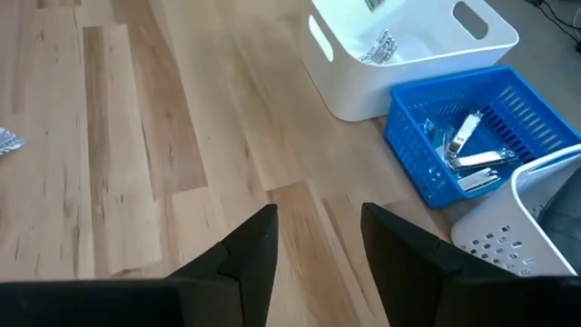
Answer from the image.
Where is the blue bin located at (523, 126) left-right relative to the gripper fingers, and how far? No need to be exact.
Right by 22 cm.
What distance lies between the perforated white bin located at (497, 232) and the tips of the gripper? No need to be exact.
16 cm.
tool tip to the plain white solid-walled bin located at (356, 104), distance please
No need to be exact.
19 cm.
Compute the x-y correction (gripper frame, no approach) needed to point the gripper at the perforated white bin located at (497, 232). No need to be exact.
Right by 13 cm and down by 6 cm.
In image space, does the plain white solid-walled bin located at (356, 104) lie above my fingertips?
Yes.
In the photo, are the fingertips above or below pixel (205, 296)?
Above.
